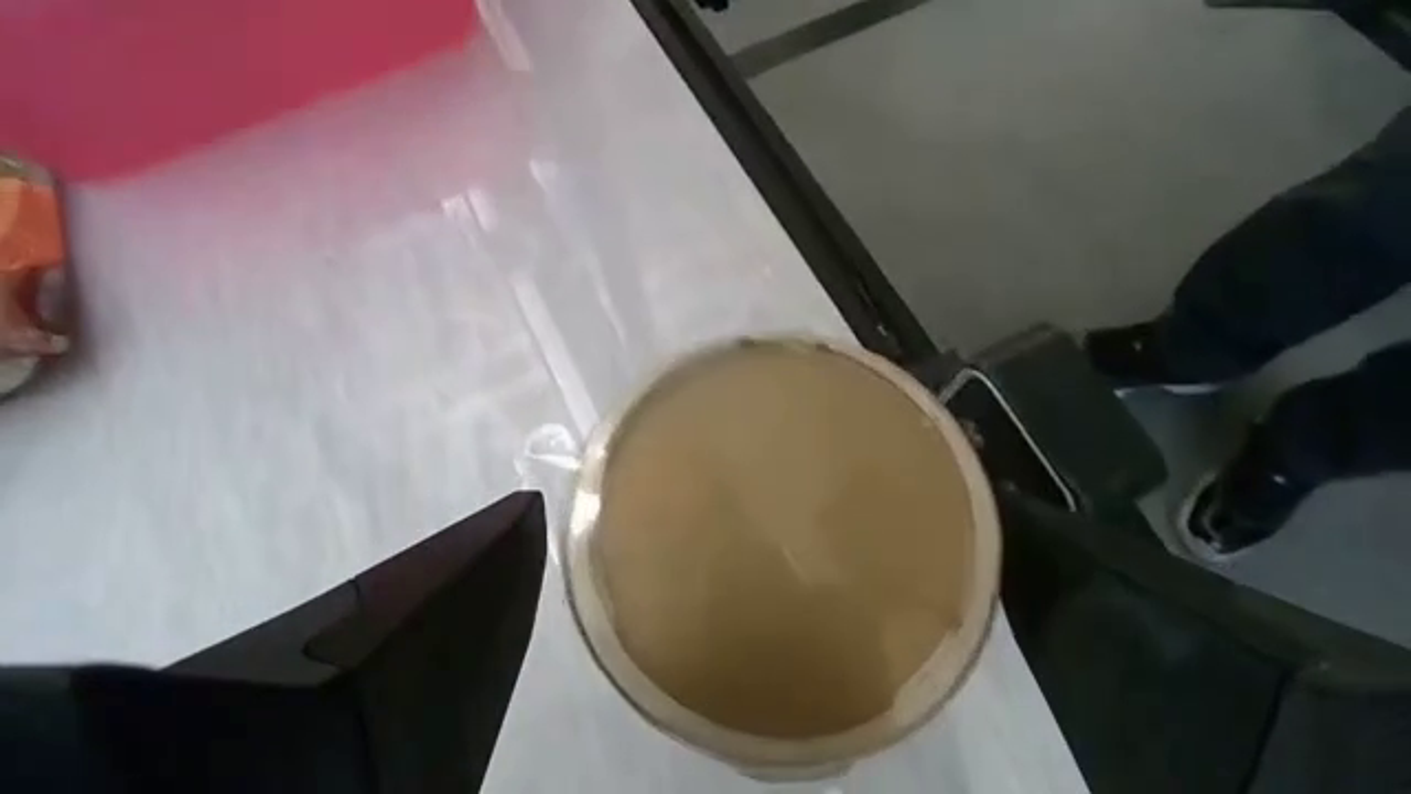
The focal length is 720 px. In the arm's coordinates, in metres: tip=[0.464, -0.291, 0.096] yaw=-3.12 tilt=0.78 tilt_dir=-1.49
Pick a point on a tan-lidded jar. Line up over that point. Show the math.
Tan-lidded jar: at (781, 541)
Where the gripper would land: (776, 528)
Offset right in the image ≈ 0.001 m
Offset up in the image ≈ -0.005 m
Image right, in the arm's axes = (cos(yaw), sin(yaw)) = (cos(-3.12), sin(-3.12)) = (-1.000, -0.022)
Image up, in the arm's axes = (-sin(yaw), cos(yaw)) = (0.022, -1.000)
Move = offset right × image right + offset up × image up = 0.001 × (-1.000, -0.022) + (-0.005) × (0.022, -1.000) = (-0.001, 0.005) m
Goal = tip + move = (0.464, -0.291) + (-0.001, 0.005) = (0.463, -0.286) m
Length of the move = √((-0.001)² + 0.005²) = 0.005 m
Lined up to begin with (within 0.02 m)? 0.005 < 0.02, so yes
